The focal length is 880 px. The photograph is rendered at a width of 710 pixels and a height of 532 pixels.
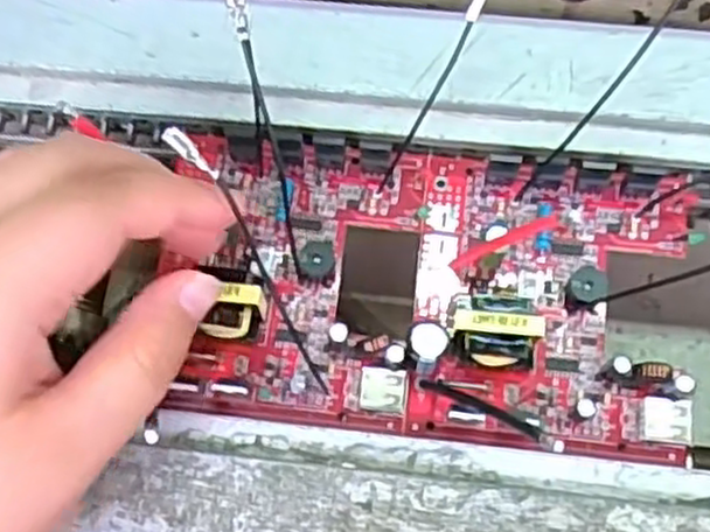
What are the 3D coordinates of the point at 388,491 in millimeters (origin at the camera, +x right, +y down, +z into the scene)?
(10, 65, 255)

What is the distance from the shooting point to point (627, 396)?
10.77 inches

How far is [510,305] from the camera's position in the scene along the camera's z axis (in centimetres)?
26.5

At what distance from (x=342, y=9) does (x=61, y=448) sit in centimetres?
17.7

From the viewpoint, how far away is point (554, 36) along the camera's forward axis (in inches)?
11.78

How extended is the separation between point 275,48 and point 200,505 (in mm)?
149

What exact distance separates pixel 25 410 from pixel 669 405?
0.18 metres

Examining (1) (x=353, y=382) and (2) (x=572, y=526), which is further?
(1) (x=353, y=382)

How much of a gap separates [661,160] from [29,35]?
0.22 meters

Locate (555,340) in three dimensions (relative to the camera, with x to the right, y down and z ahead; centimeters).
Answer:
(6.3, 2.3, 28.1)

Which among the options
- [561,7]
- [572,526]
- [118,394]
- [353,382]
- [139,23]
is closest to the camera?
[118,394]

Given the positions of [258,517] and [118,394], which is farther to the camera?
[258,517]

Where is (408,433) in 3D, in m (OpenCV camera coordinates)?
(0.016, 0.052, 0.272)

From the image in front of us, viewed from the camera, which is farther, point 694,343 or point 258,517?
point 694,343

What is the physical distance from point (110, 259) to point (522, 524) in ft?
0.45

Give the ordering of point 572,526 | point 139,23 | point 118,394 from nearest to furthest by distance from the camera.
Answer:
point 118,394, point 572,526, point 139,23

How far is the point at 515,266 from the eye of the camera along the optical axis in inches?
11.30

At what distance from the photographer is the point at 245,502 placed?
0.25m

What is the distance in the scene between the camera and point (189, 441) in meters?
0.26

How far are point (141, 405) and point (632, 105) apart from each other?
183mm

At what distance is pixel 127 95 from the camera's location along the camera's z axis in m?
0.30

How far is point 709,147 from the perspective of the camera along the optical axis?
0.955 feet

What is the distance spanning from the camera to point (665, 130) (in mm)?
292
